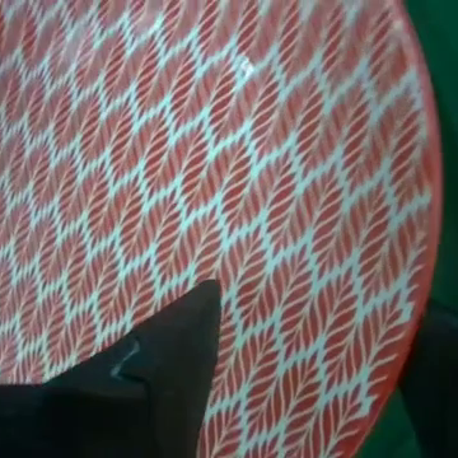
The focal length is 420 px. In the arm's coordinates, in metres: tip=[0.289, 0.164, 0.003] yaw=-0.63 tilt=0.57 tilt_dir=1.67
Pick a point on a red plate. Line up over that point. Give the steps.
Red plate: at (163, 180)
Going straight down, the gripper lands at: (314, 296)
Offset right in the picture ≈ -0.042 m
Offset up in the picture ≈ 0.032 m
Picture right, in the arm's axes = (cos(yaw), sin(yaw)) = (cos(-0.63), sin(-0.63)) = (0.808, -0.589)
Picture up, in the arm's axes = (-sin(yaw), cos(yaw)) = (0.589, 0.808)
Move = offset right * picture right + offset up * picture up = -0.042 * (0.808, -0.589) + 0.032 * (0.589, 0.808) = (-0.015, 0.051) m
Target = tip + move = (0.289, 0.164) + (-0.015, 0.051) = (0.274, 0.215) m
Distance to move = sqrt((-0.015)^2 + 0.051^2) = 0.053 m
Already lined up (within 0.02 m)? 0.053 >= 0.02, so no
